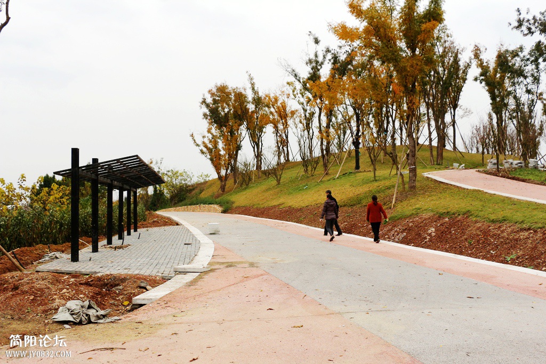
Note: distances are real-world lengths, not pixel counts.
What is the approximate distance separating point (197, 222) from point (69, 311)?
20.0m

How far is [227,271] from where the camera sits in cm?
919

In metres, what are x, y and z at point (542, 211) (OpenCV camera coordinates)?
(7.96, 0.88, 13.59)

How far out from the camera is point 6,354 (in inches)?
184

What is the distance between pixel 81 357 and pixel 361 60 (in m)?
26.4

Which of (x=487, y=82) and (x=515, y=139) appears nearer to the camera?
(x=487, y=82)

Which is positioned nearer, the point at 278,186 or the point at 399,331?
the point at 399,331

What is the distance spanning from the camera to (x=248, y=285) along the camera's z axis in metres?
7.79

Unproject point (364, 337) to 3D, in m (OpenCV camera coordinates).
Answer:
(0.98, 1.66, 4.93)

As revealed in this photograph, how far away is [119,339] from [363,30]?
19197 mm

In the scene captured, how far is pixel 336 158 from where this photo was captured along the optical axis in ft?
124

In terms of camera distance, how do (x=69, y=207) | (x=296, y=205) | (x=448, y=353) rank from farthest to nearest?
(x=296, y=205), (x=69, y=207), (x=448, y=353)

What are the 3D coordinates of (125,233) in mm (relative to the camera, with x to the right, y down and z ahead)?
(-6238, 2180, 19391)

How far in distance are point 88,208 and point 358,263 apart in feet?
47.1

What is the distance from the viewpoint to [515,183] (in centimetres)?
2327

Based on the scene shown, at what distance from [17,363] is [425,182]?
72.8 feet

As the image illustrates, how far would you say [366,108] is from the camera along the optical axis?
29.1m

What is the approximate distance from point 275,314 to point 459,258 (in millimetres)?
6950

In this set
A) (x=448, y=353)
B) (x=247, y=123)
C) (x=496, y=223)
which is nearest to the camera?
(x=448, y=353)

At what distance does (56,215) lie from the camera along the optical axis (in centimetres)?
1523

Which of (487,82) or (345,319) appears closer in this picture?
(345,319)

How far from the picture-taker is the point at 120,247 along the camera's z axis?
13641mm

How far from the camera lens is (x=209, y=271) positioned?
919 centimetres
